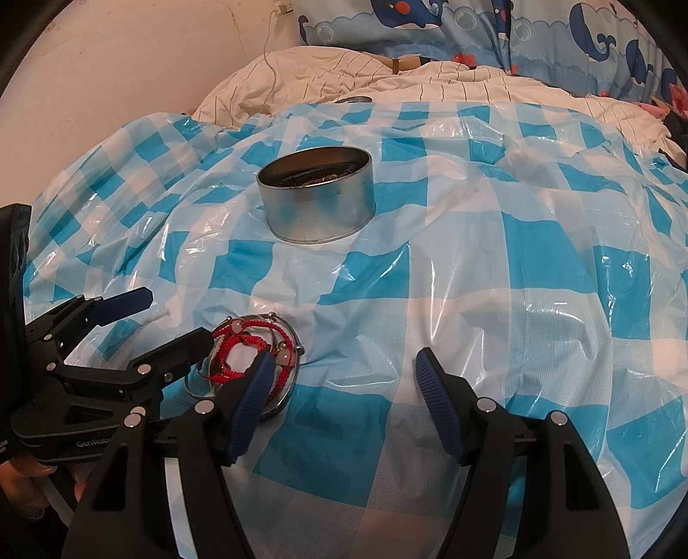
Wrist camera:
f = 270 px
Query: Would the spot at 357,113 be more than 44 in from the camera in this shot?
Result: no
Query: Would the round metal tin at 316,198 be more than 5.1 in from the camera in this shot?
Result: yes
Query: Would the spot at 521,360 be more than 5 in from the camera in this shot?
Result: no
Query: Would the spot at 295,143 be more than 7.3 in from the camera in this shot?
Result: yes
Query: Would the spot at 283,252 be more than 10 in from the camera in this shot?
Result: no
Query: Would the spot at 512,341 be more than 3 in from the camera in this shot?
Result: yes
